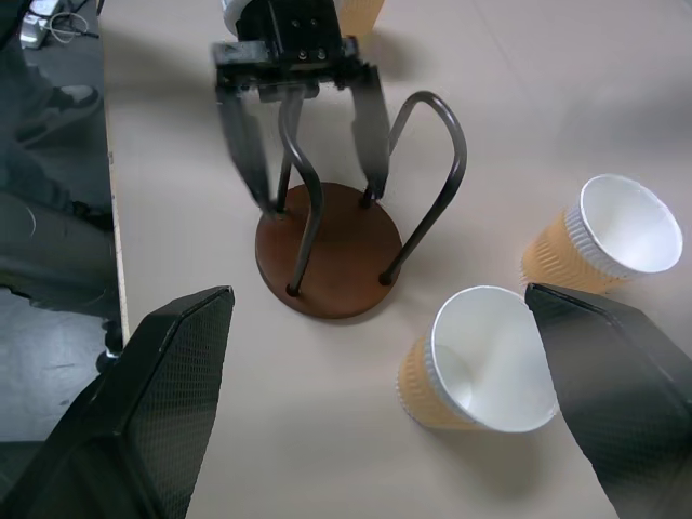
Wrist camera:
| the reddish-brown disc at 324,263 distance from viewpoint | 300mm |
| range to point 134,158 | 311mm |
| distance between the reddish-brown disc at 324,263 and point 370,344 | 64mm |
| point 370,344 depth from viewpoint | 291mm |
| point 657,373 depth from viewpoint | 64mm |
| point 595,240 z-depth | 265mm |
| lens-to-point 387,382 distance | 283mm |
